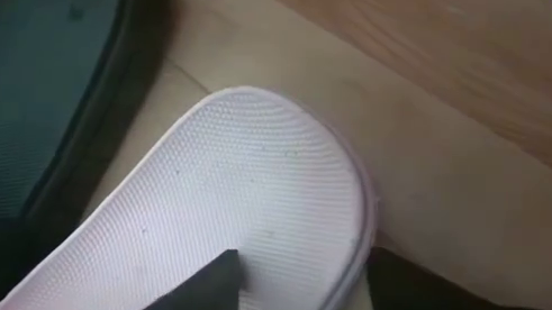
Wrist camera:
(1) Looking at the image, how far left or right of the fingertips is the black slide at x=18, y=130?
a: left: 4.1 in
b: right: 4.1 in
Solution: a
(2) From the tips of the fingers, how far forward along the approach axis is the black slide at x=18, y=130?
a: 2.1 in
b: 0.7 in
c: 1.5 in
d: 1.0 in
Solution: c
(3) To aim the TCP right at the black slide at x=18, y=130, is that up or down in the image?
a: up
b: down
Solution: a
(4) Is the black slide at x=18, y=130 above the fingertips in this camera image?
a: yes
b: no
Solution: a
